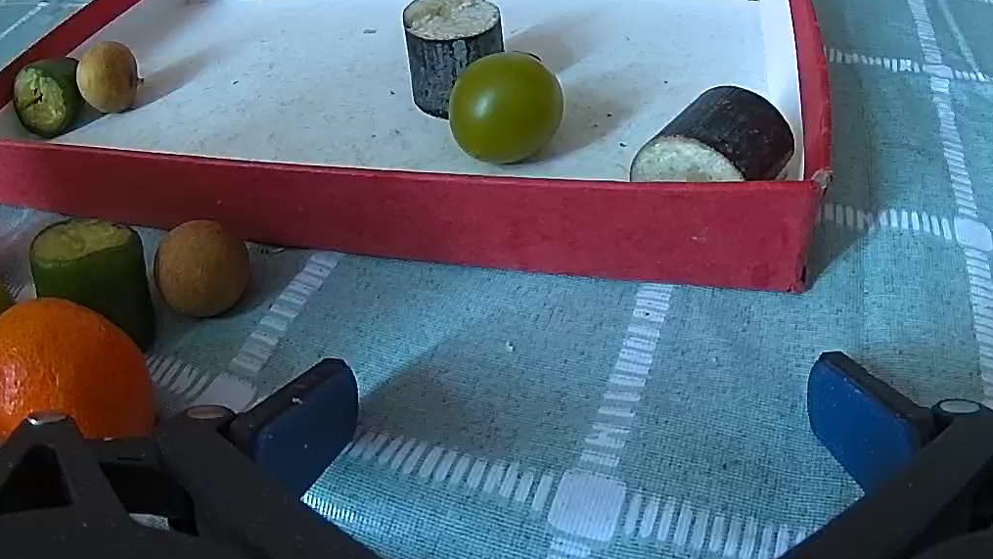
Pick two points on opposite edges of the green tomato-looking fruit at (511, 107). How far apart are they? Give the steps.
Physical size: about 3.3 cm
Endpoints: (449, 107), (562, 107)
Size in the image = 562 - 449 = 113 px
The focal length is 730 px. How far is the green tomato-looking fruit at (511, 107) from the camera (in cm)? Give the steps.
Distance = focal length * physical size / size in the image = 730 * 3.3 / 113 = 21.3 cm
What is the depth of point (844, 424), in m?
0.116
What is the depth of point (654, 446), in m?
0.146
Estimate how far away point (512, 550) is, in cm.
12.7
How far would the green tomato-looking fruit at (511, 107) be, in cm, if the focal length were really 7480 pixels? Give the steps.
Distance = focal length * physical size / size in the image = 7480 * 3.3 / 113 = 218.4 cm
